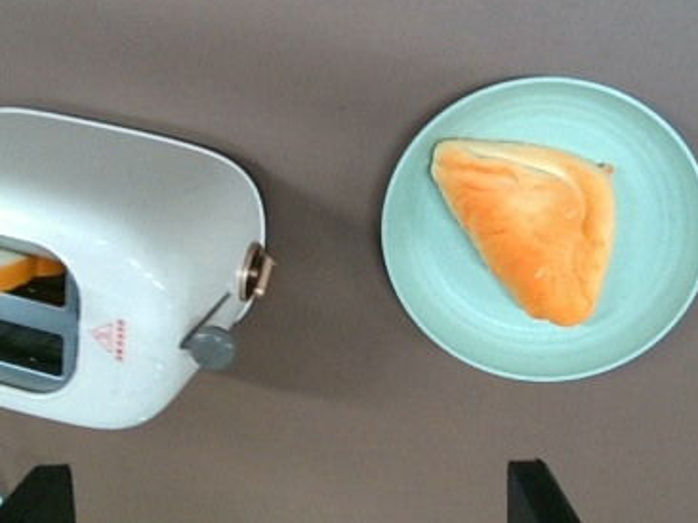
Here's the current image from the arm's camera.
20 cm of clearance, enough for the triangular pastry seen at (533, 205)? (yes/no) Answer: yes
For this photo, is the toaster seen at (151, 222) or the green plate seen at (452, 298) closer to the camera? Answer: toaster
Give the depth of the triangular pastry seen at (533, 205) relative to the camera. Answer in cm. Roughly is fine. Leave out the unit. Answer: 43
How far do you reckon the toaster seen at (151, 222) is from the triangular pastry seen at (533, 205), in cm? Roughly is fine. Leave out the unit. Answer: 22
